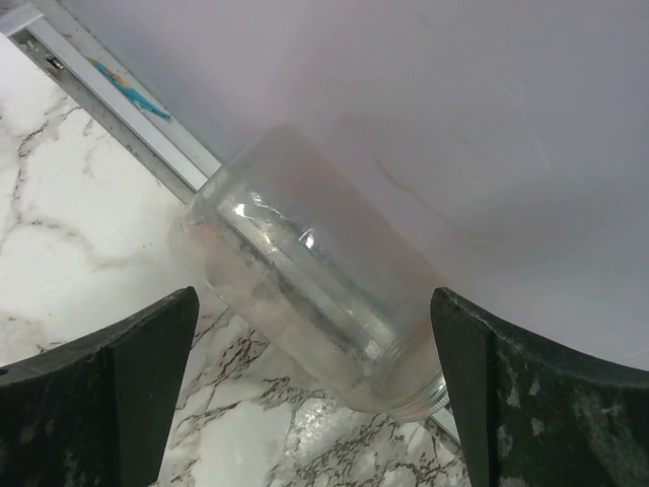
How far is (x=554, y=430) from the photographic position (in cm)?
6.8

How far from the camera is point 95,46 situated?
0.19 meters

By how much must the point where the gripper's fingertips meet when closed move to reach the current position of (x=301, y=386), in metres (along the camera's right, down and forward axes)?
(-0.007, 0.051, 0.050)

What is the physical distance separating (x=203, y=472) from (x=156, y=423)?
0.08 m

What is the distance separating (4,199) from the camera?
0.555 feet

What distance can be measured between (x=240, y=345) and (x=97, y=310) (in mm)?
65

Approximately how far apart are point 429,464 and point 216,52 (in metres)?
0.23

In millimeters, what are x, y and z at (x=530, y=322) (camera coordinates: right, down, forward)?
(78, 29, 151)

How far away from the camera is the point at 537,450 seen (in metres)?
0.07

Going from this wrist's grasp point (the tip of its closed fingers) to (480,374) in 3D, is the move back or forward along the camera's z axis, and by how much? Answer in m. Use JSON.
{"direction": "back", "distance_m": 0.048}

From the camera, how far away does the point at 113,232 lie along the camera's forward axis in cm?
18.1

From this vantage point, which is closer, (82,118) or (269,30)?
(269,30)

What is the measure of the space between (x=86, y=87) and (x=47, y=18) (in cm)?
3.8

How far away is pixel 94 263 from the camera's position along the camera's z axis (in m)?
0.18

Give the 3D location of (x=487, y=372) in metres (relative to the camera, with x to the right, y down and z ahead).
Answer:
(0.039, 0.031, 0.096)

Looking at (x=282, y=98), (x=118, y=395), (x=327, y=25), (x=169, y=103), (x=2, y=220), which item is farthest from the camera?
(x=169, y=103)

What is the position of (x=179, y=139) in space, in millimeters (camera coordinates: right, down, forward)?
(-74, -53, 197)

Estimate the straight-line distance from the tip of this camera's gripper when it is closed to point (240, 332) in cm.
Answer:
6.2

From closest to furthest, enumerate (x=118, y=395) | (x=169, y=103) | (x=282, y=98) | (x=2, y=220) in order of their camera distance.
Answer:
(x=118, y=395) → (x=282, y=98) → (x=2, y=220) → (x=169, y=103)

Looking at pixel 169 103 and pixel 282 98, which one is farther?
pixel 169 103

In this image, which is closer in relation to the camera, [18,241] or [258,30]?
[258,30]

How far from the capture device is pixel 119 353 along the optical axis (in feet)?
0.31

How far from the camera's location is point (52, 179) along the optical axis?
0.18 m

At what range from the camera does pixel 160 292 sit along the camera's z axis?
18.4 cm

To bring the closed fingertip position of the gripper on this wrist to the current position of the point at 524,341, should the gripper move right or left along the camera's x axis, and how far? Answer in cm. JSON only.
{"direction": "right", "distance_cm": 5.1}

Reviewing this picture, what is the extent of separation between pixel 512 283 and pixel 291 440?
128 millimetres

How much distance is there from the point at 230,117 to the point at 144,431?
0.418 feet
